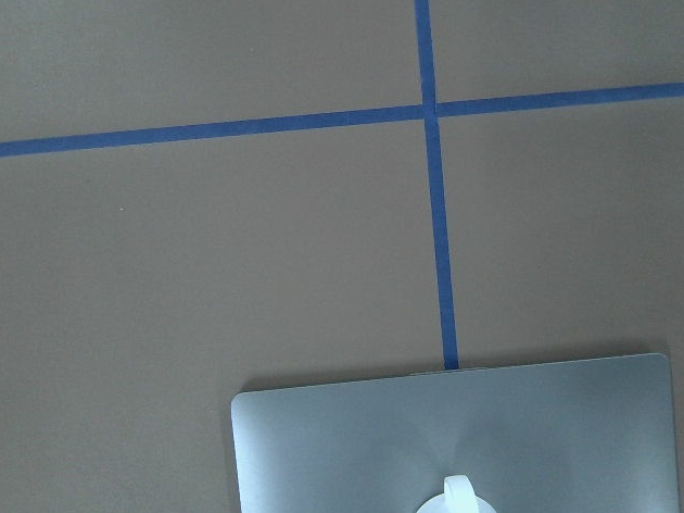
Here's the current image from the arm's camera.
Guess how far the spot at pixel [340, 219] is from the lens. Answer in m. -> 0.359
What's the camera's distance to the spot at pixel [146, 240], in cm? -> 36.1
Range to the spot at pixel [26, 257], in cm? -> 36.2
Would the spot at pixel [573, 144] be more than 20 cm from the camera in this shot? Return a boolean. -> true
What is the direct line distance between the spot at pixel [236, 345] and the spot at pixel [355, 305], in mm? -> 90
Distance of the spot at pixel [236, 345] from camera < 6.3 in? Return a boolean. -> false
